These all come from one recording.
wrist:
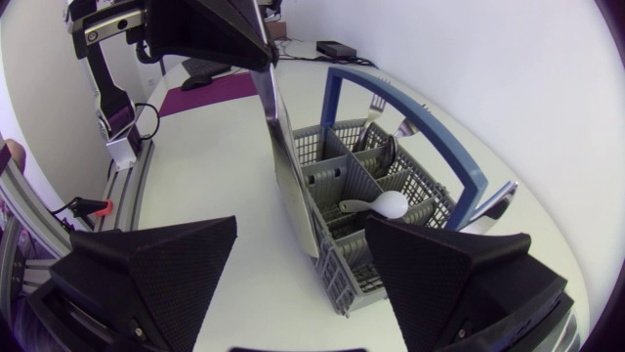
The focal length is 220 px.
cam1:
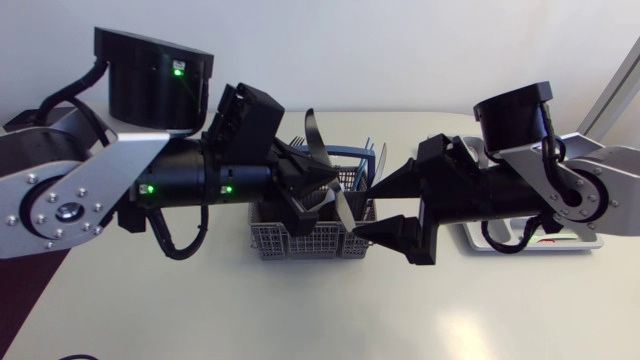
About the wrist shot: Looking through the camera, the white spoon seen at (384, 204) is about 19.9 cm away.
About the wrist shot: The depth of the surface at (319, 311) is 22.7 cm.
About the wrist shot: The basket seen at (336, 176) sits 28.4 cm from the camera.
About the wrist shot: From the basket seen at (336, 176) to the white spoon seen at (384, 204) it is 9.5 cm.
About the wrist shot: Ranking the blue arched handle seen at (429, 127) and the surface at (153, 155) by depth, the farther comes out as the surface at (153, 155).
